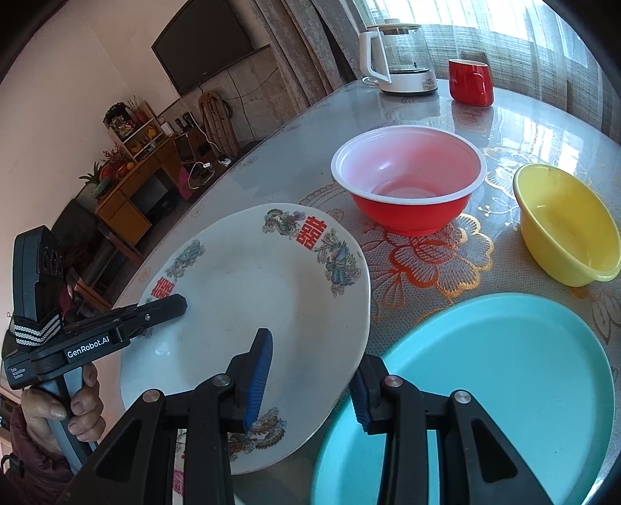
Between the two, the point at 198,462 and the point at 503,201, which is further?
the point at 503,201

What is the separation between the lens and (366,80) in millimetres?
476

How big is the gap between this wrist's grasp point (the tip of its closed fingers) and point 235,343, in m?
0.06

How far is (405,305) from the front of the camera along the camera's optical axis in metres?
0.14

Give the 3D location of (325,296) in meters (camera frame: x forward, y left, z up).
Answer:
(0.138, -0.012, -0.015)

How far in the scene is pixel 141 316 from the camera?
145 mm

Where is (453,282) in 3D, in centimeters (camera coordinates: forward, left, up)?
(13.8, -10.0, -0.8)

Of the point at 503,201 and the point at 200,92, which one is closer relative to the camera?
the point at 503,201

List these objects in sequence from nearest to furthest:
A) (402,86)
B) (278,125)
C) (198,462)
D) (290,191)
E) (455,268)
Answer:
(198,462), (455,268), (290,191), (402,86), (278,125)

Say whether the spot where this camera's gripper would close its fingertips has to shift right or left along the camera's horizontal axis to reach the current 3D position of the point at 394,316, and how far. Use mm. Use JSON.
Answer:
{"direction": "right", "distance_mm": 55}

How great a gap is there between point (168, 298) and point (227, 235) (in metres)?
0.07

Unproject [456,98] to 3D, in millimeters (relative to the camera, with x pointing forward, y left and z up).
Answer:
(288, -281, 321)

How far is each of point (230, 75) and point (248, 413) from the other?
170.5cm

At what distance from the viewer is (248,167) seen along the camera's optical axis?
0.35 meters

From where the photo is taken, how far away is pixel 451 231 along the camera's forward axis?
160 mm

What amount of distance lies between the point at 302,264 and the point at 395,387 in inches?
4.14

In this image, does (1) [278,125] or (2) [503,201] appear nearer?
(2) [503,201]

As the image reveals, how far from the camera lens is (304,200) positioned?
0.24 metres

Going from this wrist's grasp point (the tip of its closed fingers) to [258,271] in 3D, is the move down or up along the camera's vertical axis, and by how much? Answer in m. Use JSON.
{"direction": "up", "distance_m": 0.036}

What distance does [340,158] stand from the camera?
171 millimetres

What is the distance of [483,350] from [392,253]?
0.312ft

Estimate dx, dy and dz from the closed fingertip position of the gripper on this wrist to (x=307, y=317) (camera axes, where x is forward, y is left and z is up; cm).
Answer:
(1.5, 0.0, 0.8)

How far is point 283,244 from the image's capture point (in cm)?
17.4

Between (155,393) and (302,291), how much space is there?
11.0cm

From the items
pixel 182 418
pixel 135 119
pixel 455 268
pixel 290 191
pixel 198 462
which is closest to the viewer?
pixel 198 462

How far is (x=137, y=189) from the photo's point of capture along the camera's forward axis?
6.332 ft

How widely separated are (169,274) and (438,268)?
0.732ft
